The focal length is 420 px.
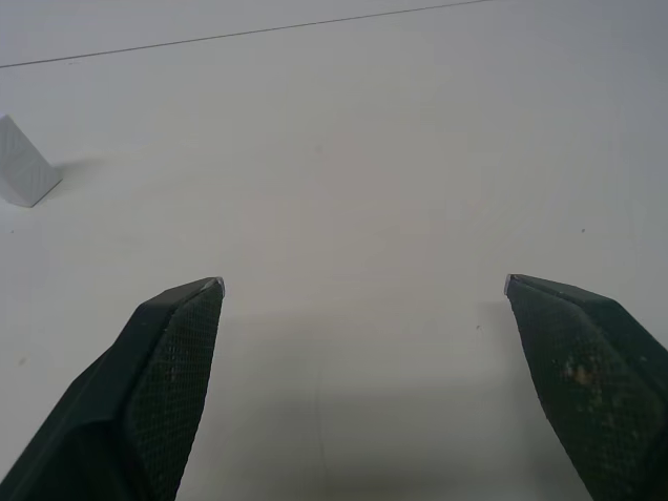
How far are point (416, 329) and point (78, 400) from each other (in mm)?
90

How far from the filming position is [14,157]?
169 mm

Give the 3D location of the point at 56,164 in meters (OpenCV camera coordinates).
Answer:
(-0.133, -0.042, 0.197)

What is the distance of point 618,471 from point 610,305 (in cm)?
2.6

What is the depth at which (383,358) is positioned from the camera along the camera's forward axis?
120 mm

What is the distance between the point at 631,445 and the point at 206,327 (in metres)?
0.077

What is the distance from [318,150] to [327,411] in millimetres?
117

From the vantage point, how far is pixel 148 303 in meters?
0.076

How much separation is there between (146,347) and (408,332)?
79 mm

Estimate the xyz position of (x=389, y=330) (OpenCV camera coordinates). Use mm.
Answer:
(17, 24, 125)

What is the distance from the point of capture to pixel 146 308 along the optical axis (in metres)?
0.074

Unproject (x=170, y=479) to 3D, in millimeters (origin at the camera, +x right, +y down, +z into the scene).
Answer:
(-27, 38, 68)

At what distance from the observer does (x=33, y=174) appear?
6.98 inches

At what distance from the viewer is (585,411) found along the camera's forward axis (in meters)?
0.070

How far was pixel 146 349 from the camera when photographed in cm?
6.4

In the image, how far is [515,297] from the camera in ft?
0.320

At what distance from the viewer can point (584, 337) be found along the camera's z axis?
0.070m
